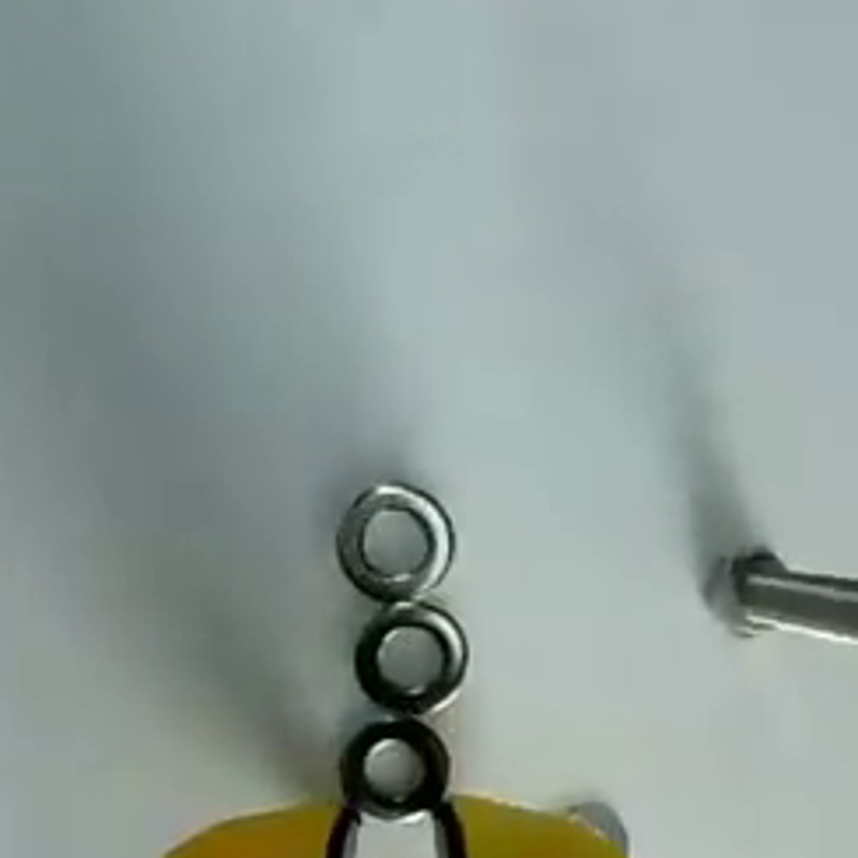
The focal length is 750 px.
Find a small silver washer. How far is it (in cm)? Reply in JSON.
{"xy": [383, 502], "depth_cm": 11.8}
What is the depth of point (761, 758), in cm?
12.1
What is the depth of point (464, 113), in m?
0.123
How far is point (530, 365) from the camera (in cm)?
12.1
